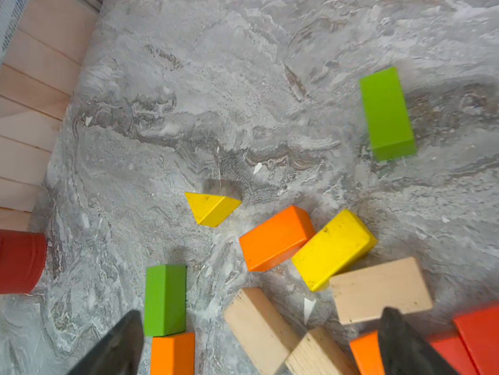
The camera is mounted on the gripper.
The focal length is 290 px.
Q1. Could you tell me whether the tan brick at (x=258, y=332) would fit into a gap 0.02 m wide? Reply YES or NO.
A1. NO

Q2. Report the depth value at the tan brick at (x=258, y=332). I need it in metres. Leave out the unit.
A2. 0.231

